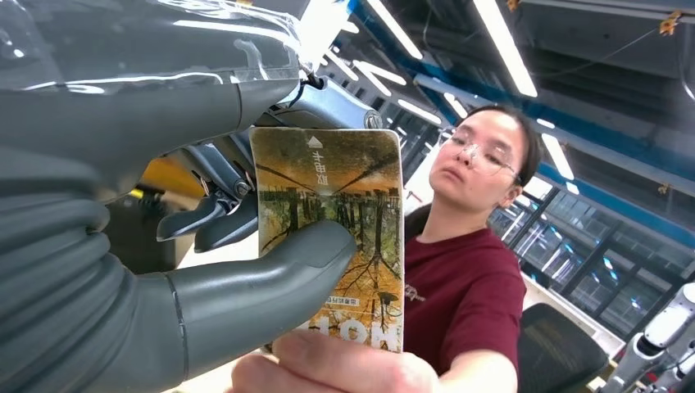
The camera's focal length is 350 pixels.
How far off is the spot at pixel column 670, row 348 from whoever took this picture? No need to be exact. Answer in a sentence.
The spot at pixel column 670, row 348 sits about 1.35 metres away.
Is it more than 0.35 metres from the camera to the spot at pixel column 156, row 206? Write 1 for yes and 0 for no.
1
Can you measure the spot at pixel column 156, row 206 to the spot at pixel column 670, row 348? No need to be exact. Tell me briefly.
Approximately 1.83 metres.
